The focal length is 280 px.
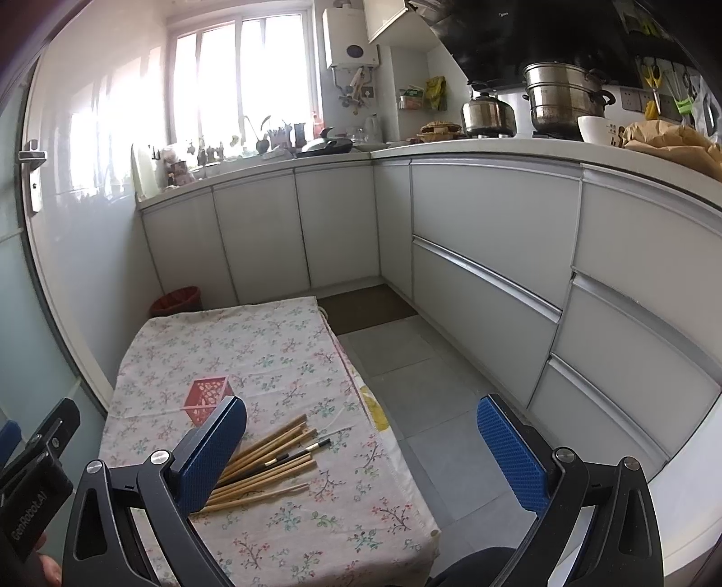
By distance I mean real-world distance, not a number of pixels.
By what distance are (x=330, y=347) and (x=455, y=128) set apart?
127.9cm

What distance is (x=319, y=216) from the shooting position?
4.189 feet

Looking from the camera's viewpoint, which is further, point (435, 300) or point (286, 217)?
point (286, 217)

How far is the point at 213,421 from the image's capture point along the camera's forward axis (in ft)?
0.274

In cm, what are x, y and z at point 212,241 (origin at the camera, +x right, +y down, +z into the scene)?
(-71.1, -35.9, 114.3)

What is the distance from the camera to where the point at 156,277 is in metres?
1.086

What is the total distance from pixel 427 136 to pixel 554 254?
1.076 m

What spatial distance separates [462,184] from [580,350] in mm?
548

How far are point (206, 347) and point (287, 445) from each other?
1.365ft

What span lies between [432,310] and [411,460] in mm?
610

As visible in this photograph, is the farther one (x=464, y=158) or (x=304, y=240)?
(x=304, y=240)

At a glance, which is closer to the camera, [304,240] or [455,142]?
[455,142]

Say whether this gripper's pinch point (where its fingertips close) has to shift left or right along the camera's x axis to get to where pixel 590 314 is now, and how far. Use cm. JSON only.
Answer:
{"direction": "right", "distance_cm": 45.8}

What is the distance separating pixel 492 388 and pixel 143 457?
1.001 meters

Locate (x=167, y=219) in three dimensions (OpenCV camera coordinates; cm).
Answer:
(-91.1, -46.0, 100.4)

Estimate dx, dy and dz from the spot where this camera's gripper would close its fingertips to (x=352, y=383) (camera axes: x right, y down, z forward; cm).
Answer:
(-2.0, 8.8, 38.8)

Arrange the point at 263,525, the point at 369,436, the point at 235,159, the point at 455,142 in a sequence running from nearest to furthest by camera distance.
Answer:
the point at 263,525 → the point at 369,436 → the point at 455,142 → the point at 235,159

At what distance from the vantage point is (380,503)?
0.308 meters

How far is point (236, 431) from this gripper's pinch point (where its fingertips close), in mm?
62

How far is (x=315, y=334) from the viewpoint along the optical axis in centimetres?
67.5

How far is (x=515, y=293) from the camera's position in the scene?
634 millimetres

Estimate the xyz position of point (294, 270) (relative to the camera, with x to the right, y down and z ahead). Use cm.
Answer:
(-34.6, -23.8, 136.8)

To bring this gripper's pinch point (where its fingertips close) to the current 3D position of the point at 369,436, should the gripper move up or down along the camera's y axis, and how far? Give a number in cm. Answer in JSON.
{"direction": "down", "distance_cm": 15.0}

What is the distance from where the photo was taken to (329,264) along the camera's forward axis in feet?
4.660

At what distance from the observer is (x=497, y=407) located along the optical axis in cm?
9.3

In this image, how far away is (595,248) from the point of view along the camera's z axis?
14.40 inches

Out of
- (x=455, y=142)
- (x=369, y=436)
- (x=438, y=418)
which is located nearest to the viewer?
(x=369, y=436)
